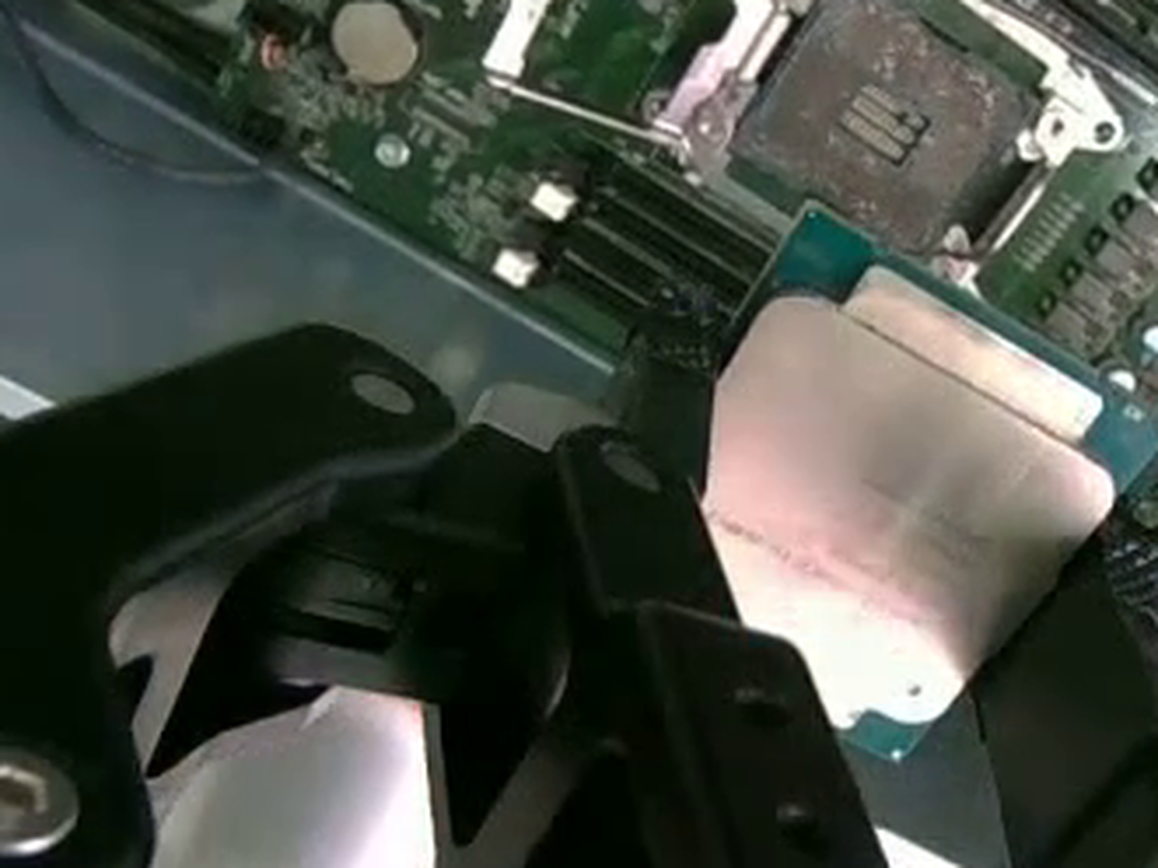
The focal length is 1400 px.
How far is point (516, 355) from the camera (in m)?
0.37
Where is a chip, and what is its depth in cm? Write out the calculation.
Position in the image: (883, 120)
Endpoints: (782, 56), (988, 189)
Apparent span = sqrt((988 - 782)**2 + (189 - 56)**2) = 245 px
Physical span ~ 6.1 cm
Distance from the camera = focal length * physical span / apparent span = 1400 * 6.1 / 245 = 34.9 cm
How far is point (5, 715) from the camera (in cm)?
6.7
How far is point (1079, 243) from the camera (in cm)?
35.7
